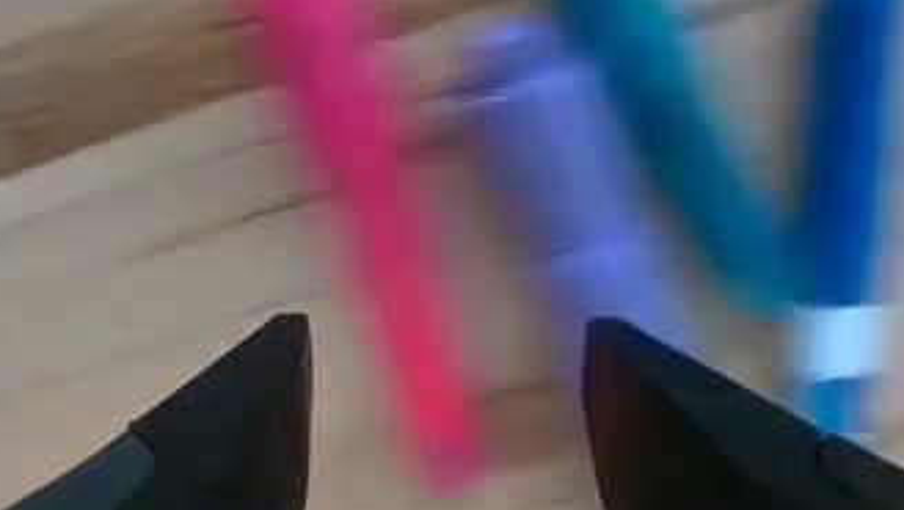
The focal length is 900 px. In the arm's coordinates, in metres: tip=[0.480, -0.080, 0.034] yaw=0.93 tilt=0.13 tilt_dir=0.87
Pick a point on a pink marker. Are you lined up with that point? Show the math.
Pink marker: at (362, 188)
Where the gripper would land: (436, 297)
Offset right in the picture: about -0.010 m
Offset up in the picture: about 0.017 m
Picture right, in the arm's axes = (cos(yaw), sin(yaw)) = (cos(0.93), sin(0.93)) = (0.598, 0.802)
Picture up, in the arm's axes = (-sin(yaw), cos(yaw)) = (-0.802, 0.598)
Move = offset right * picture right + offset up * picture up = -0.010 * (0.598, 0.802) + 0.017 * (-0.802, 0.598) = (-0.020, 0.002) m
New position = tip + move = (0.480, -0.080) + (-0.020, 0.002) = (0.460, -0.078) m
Distance to move = sqrt((-0.020)^2 + 0.002^2) = 0.02010 m
Lined up (within 0.02 m)? 0.02010 >= 0.02, so no
